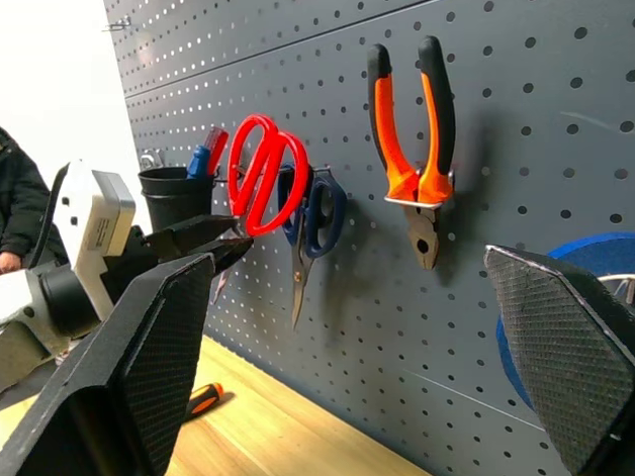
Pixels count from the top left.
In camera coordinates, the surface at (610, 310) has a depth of 7 centimeters.
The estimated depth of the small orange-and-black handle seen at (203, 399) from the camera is 49 centimeters.
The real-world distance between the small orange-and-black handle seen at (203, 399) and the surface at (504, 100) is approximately 45 centimeters.
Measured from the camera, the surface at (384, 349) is 39 centimeters away.
